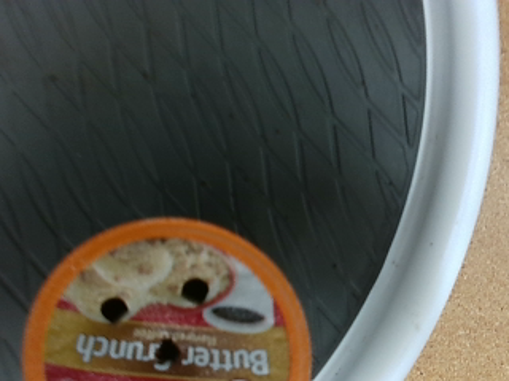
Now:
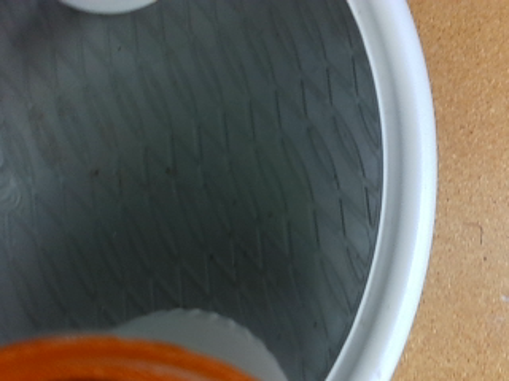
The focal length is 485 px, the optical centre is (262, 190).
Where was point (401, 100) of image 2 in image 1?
out of view
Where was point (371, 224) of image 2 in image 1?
[409, 143]
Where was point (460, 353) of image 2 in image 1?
[493, 300]
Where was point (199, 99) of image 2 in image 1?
out of view
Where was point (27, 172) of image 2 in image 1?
out of view
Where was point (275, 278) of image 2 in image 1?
[284, 211]
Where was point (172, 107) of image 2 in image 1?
out of view
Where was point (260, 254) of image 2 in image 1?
[264, 181]
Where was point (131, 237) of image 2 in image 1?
[101, 160]
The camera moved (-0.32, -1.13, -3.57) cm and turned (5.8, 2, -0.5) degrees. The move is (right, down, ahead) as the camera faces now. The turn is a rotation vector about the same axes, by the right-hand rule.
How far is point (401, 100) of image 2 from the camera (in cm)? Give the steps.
Same point in image 1: out of view, so can't triangulate
Depth ≈ 16.8 cm
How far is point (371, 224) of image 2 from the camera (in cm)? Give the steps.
Same point in image 1: (409, 143)
Lens distortion: small
Without the rotation = (409, 143) rotated by (-5.8, -2, 0.5) degrees = (390, 194)
Shift in y = 194 - 224 = -30 px
Pixels from centre = 194 - 190 = 4 px
Depth = (focal length * move down - pixels from centre * move ahead) / shift = (485 * (-1.13) - 4 * (-3.57)) / (-30) = (-548.05 - (-14.28)) / (-30) = -533.77 / (-30) = 17.8 cm
